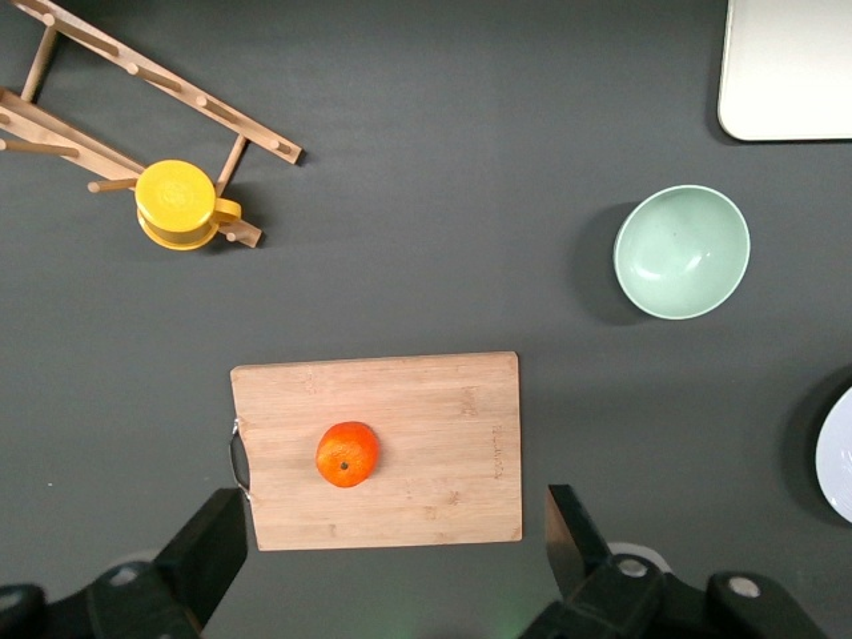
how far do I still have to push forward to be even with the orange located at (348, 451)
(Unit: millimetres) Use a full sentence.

The fingertips would draw even with the orange located at (348, 451) after a forward move of 386 mm.

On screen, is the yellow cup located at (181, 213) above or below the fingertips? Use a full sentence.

The yellow cup located at (181, 213) appears above the fingertips in the photo.

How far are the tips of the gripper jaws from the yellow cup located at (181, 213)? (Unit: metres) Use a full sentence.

The straight-line distance between the gripper tips and the yellow cup located at (181, 213) is 0.405 m.

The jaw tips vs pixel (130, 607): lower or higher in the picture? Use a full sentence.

In the picture, the jaw tips appear higher than pixel (130, 607).

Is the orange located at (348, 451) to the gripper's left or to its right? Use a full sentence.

With respect to the fingers, the orange located at (348, 451) is located on the left.

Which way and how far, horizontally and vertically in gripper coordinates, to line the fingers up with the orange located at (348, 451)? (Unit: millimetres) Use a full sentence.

To line the gripper up with the orange located at (348, 451) in its own frame, it should move 79 mm left and 109 mm down.

